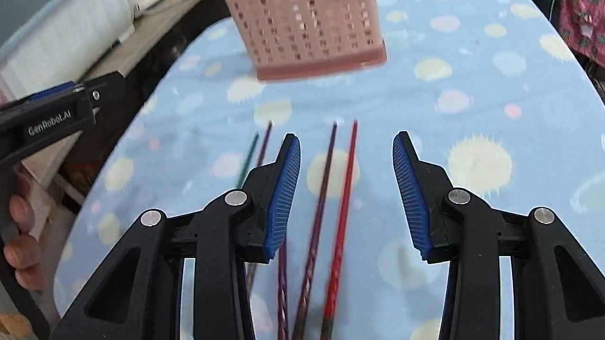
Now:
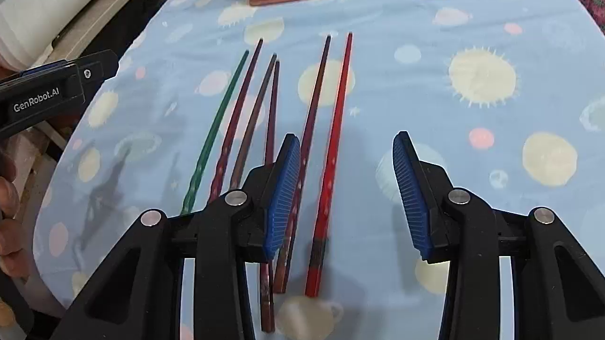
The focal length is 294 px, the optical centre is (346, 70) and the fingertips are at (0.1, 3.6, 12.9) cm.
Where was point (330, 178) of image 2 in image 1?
[337, 268]
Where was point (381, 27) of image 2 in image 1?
[385, 114]
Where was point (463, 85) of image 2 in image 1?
[461, 174]
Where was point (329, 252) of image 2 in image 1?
[337, 324]
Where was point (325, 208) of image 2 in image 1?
[333, 293]
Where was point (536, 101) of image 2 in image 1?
[531, 185]
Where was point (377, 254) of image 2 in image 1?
[386, 313]
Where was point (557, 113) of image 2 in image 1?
[549, 196]
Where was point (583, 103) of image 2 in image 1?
[575, 185]
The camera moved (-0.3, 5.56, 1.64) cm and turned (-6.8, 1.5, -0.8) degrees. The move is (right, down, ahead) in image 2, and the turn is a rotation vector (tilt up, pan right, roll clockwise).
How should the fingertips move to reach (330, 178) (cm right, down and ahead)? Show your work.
Match in image 1: (337, 268)
Lens distortion: too large to triangulate
Depth ≈ 19.4 cm
Right of the camera ≈ -1.1 cm
Down from the camera ≈ 7.5 cm
Offset = (right, down, depth) - fingertips = (-1.1, 7.5, 19.4) - (0.1, 3.6, 12.9) = (-1.2, 3.9, 6.5) cm
Would closing now pinch that exact spot? no
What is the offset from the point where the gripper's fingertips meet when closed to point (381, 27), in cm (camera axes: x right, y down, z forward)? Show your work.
Match in image 1: (385, 114)
Lens distortion: small
Without the rotation = (385, 114) rotated by (6.8, -1.5, 0.8) degrees = (376, 79)
Disparity in y = 79 - 27 = 52 px
Pixels from centre = 79 - 70 = 9 px
Depth = (focal length × move down - pixels from centre × move ahead) / disparity = (294 × 5.56 - 9 × 1.64) / 52 = (1634.64 - 14.76) / 52 = 1619.88 / 52 = 31.2 cm
Right of the camera ≈ 3.8 cm
Down from the camera ≈ -4.7 cm
Offset = (right, down, depth) - fingertips = (3.8, -4.7, 31.2) - (0.1, 3.6, 12.9) = (3.7, -8.3, 18.3) cm
Would closing now pinch that exact spot? no
